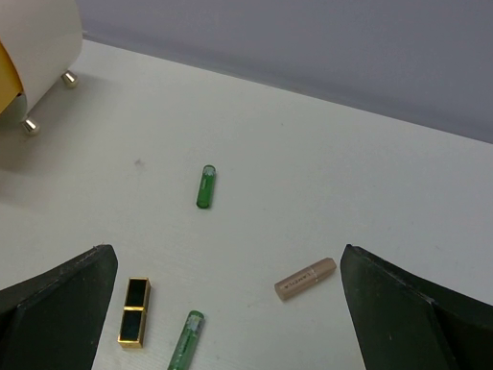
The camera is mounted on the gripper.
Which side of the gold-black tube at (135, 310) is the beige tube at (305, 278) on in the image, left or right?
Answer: right
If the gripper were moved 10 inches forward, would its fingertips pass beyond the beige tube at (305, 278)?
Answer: yes
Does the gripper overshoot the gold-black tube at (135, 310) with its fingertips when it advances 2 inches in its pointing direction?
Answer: no
